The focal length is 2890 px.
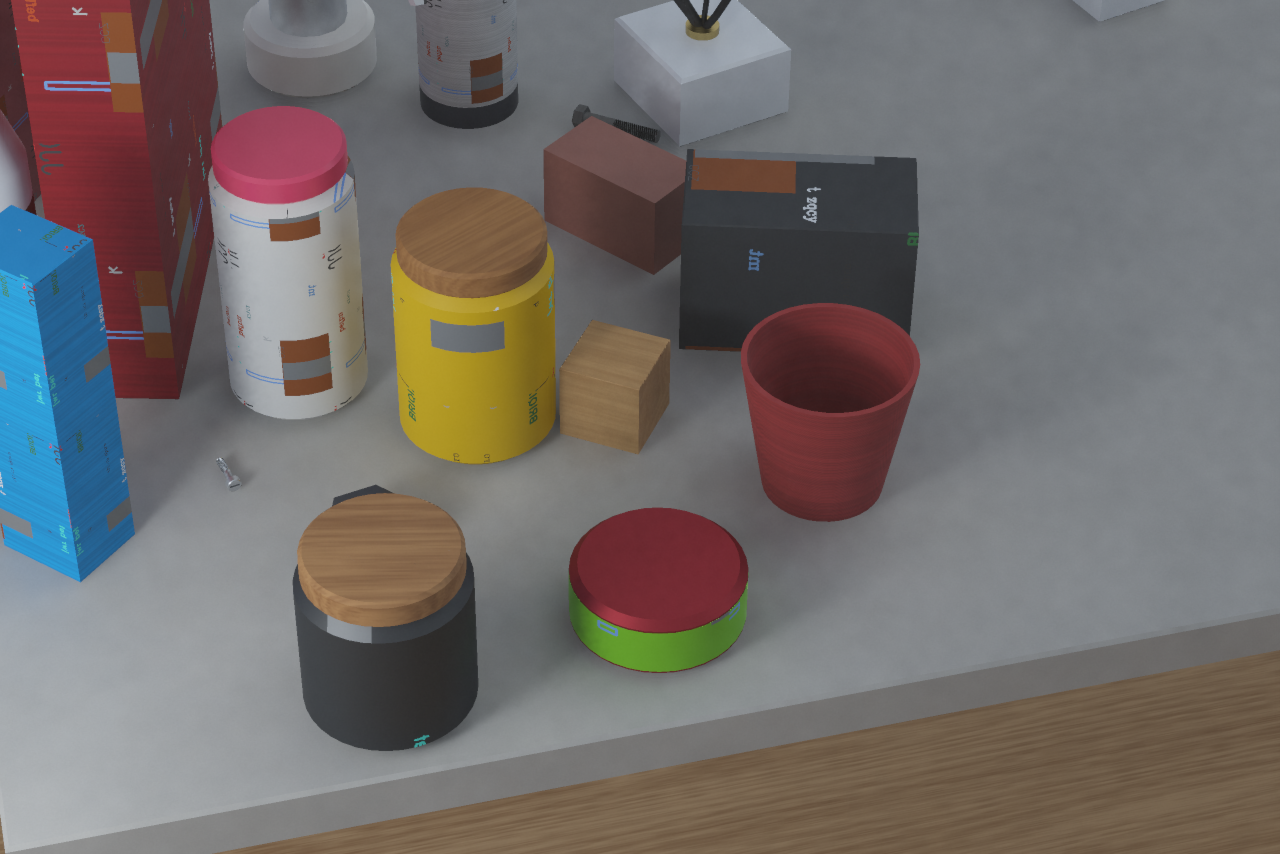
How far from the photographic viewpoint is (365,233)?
63.47 inches

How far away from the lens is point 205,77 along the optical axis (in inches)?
61.64

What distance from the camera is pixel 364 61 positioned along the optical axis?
171.3cm

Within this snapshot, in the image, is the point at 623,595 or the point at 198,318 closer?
the point at 623,595

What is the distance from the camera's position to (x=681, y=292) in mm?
1511

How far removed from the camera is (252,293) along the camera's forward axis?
143.2cm

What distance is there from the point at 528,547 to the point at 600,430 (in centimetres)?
8.5

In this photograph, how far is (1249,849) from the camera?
2348 millimetres

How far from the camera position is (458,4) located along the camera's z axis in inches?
64.32

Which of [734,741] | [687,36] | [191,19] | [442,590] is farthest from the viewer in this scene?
[687,36]

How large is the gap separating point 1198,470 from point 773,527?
0.222 m

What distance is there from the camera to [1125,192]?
164.8cm

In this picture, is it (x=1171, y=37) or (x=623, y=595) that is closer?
(x=623, y=595)

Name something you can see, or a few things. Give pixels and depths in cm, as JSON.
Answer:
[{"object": "bolt", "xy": [231, 479], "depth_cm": 144.4}, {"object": "block", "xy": [616, 193], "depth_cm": 157.0}]

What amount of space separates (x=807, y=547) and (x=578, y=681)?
0.145m

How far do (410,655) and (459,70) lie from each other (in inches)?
19.57

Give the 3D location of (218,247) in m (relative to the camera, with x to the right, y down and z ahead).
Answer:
(-0.209, -0.089, 1.434)

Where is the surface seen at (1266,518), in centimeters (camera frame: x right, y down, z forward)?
(31.3, 4.6, 144.1)
